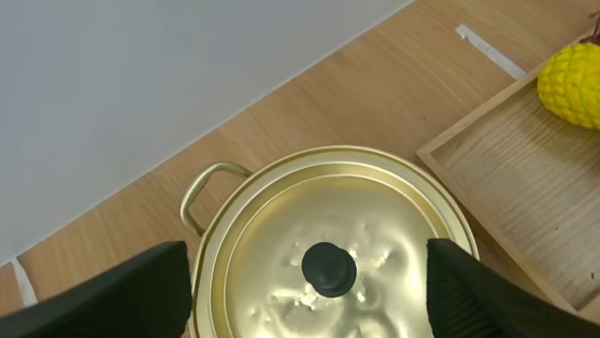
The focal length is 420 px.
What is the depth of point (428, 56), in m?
0.40
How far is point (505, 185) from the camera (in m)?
0.32
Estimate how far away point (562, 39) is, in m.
0.39
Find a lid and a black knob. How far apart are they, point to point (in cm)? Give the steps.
Lid: pixel (309, 319), depth ≈ 23.3 cm
Black knob: pixel (328, 267), depth ≈ 21.9 cm
Offset across the image ≈ 3.5 cm
Depth offset = 23.3 - 21.9 = 1.4 cm
Straight-line distance = sqrt(offset across the image^2 + depth offset^2) = sqrt(3.5^2 + 1.4^2) = 3.8 cm
